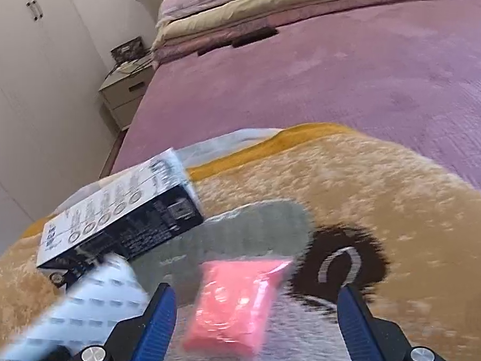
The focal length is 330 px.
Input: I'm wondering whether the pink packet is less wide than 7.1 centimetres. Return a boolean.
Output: True
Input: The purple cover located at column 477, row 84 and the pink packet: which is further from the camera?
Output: The purple cover
